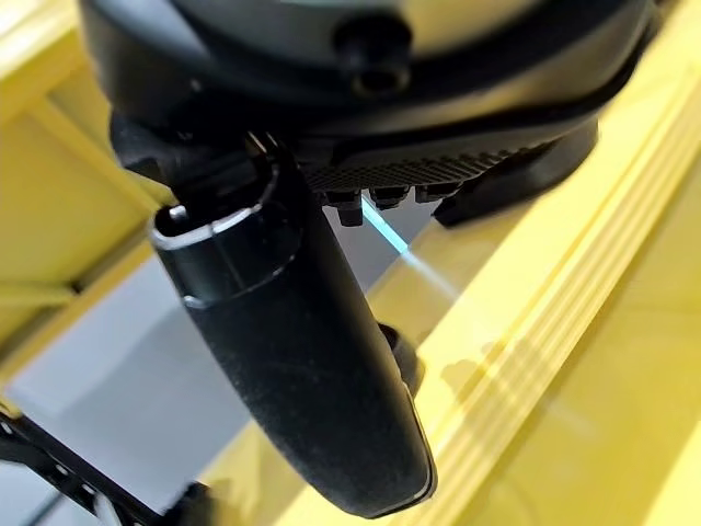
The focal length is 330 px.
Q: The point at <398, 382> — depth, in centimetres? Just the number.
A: 8.9
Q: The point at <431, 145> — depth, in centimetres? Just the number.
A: 6.5
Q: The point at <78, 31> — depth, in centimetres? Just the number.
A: 25.0
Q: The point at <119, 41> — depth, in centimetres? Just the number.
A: 4.7
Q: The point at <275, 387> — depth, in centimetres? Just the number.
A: 7.3
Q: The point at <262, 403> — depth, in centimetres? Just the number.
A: 7.5
